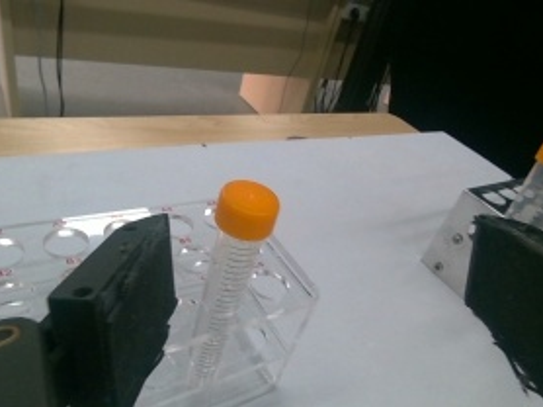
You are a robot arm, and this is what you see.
Before I do anything, I need to know how wide the orange cap at [247, 202] is. Answer in inches. -> 0.8 inches
